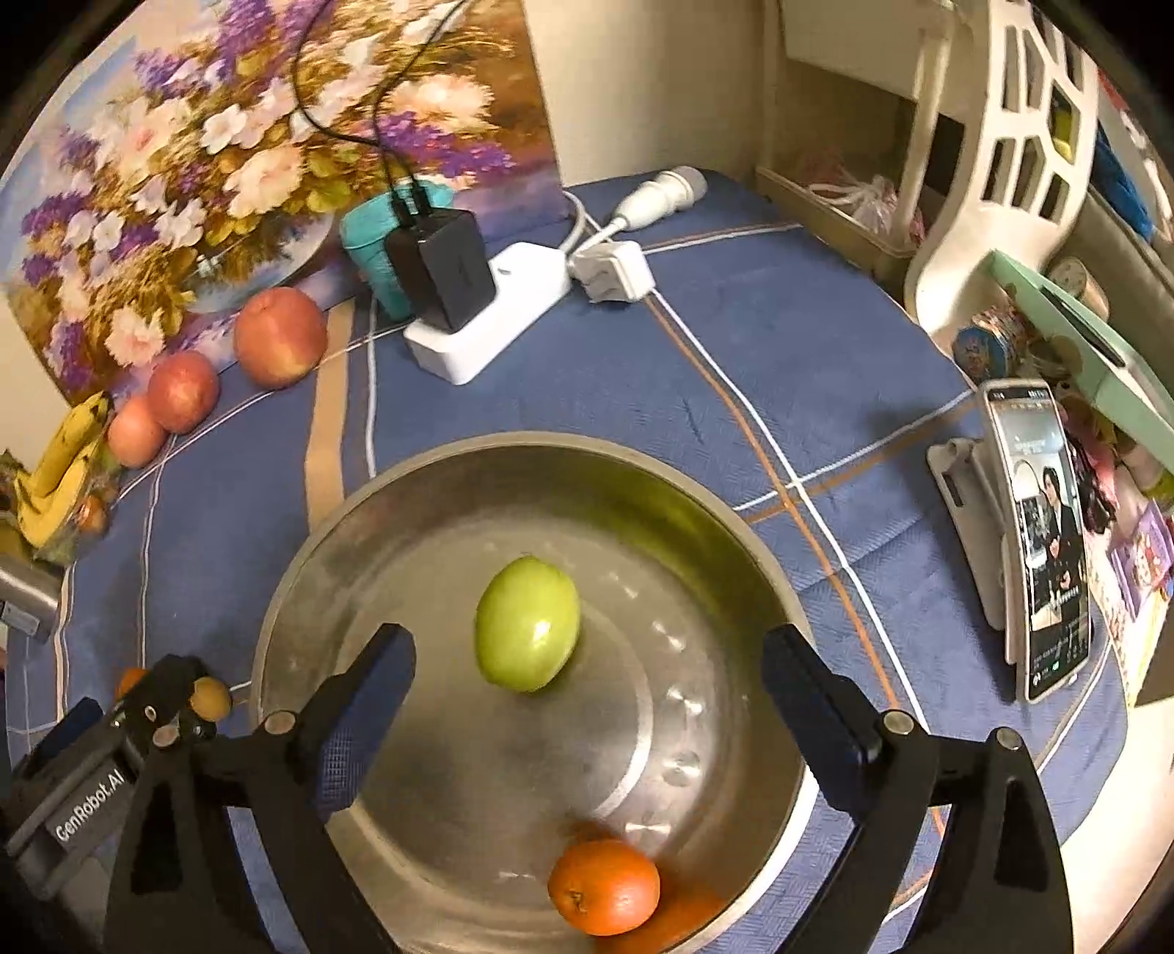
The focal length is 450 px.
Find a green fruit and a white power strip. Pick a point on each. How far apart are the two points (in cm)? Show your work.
Green fruit: pixel (527, 610), depth ≈ 15.7 cm
White power strip: pixel (532, 276), depth ≈ 26.5 cm
Gap across the image ≈ 18.7 cm
Depth gap = 26.5 − 15.7 = 10.8 cm
Straight-line distance = √(gap across the image² + depth gap²) = √(18.7² + 10.8²) = 21.6 cm
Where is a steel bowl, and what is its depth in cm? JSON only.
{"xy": [658, 740], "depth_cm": 16.1}
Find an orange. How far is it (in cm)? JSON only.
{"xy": [605, 886], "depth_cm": 10.7}
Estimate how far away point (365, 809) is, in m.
0.15
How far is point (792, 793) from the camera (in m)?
0.12
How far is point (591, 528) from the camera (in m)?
0.20
